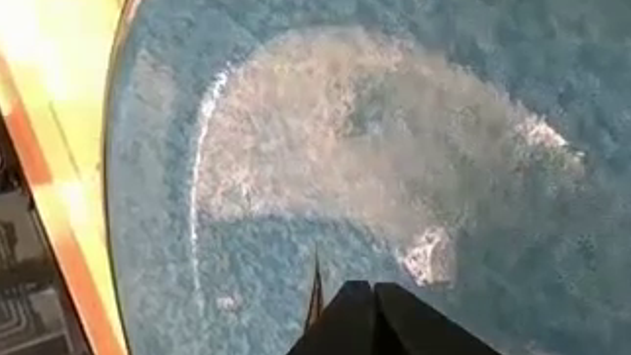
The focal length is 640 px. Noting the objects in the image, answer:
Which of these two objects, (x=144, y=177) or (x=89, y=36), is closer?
(x=144, y=177)

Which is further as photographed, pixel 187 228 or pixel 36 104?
pixel 36 104

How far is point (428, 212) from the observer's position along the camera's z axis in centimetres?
11.8

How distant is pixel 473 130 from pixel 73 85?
0.21m

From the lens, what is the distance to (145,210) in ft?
0.58

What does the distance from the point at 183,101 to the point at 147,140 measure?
0.74 inches

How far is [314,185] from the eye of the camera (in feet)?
0.46

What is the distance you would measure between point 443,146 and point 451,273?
2.4cm

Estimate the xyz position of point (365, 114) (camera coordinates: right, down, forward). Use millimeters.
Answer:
(10, -12, 125)

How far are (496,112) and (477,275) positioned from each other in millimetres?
29

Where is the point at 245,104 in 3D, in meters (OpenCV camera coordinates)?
(-0.016, -0.017, 0.149)

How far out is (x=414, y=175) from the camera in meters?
0.12

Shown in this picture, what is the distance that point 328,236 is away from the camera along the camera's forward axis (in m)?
0.14

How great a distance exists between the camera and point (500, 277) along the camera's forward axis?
0.355 ft

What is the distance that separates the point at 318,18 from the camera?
0.12m

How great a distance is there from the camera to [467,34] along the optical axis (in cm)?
10.3

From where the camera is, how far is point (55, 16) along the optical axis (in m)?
0.27

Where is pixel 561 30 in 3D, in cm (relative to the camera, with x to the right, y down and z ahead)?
(3.5, -2.1, 9.1)

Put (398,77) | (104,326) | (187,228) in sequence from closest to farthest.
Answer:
(398,77), (187,228), (104,326)

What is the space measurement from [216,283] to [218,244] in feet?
0.04

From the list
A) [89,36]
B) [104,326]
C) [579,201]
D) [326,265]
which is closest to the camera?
[579,201]

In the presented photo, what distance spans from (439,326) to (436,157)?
38mm

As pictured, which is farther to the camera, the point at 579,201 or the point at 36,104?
the point at 36,104
